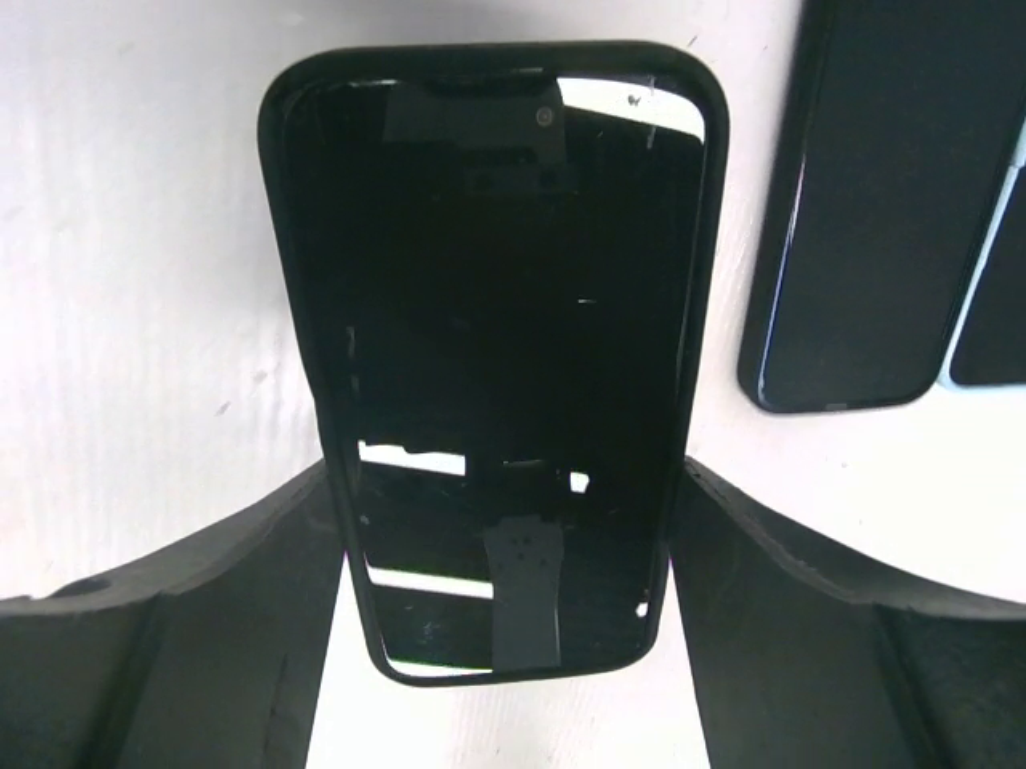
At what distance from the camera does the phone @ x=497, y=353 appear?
I'd say 11.5 centimetres.
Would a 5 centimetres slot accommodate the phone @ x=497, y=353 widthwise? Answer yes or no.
No
